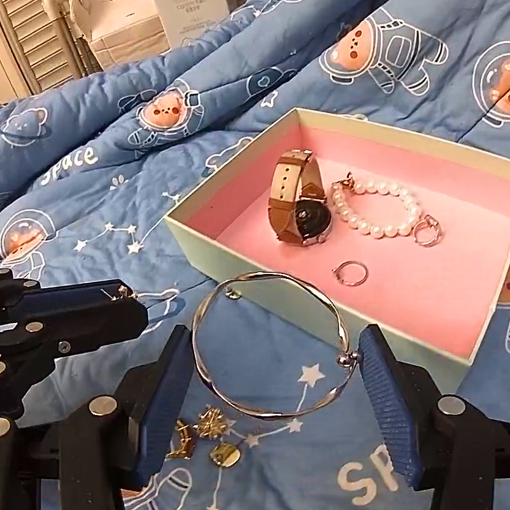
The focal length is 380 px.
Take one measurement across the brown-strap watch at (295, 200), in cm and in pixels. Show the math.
True size ≈ 6.4 cm
Endpoints: (283, 154), (307, 245)
Size in pixels = √((307 − 283)² + (245 − 154)²) = 94 px
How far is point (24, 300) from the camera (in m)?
0.14
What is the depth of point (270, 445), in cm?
17.1
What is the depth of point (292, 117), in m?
0.31
